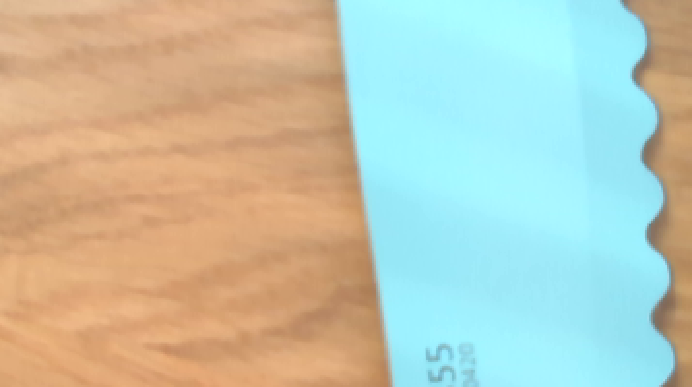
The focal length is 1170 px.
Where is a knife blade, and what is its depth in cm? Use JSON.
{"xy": [508, 320], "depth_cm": 14.5}
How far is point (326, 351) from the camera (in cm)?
15.2
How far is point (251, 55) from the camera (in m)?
0.15
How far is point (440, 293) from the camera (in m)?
0.15
